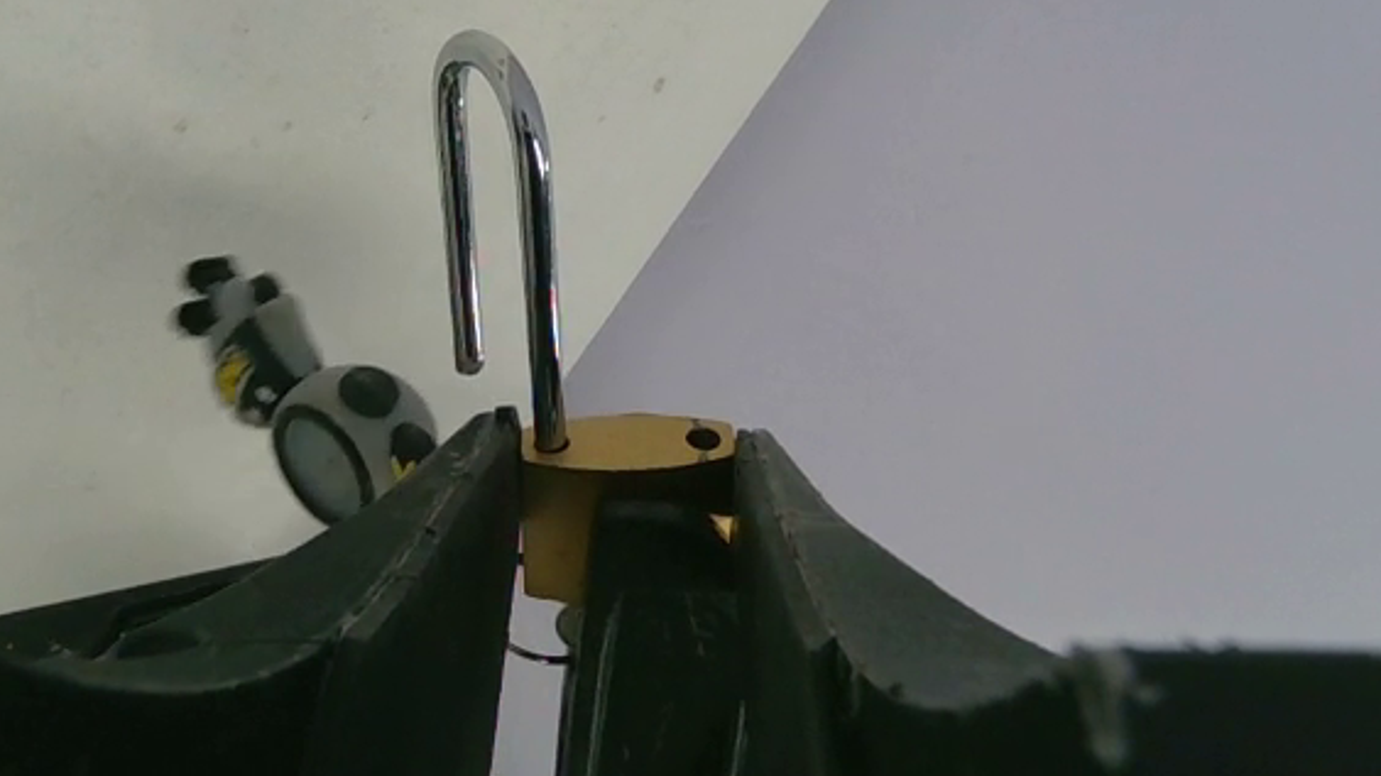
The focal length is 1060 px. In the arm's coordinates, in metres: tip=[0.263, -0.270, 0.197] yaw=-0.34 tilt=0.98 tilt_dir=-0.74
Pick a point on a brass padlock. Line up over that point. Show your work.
Brass padlock: at (628, 451)
Where the gripper would land: (623, 441)
Gap right in the image ≈ -0.002 m
Gap up in the image ≈ 0.002 m
Image right, in the arm's axes = (cos(yaw), sin(yaw)) = (cos(-0.34), sin(-0.34)) = (0.943, -0.333)
Image up, in the arm's axes = (-sin(yaw), cos(yaw)) = (0.333, 0.943)
Move = gap right × image right + gap up × image up = -0.002 × (0.943, -0.333) + 0.002 × (0.333, 0.943) = (-0.001, 0.003) m
Goal = tip + move = (0.263, -0.270) + (-0.001, 0.003) = (0.262, -0.267) m
Distance to move = √((-0.001)² + 0.003²) = 0.003 m
Lined up to begin with (within 0.02 m)? 0.003 < 0.02, so yes
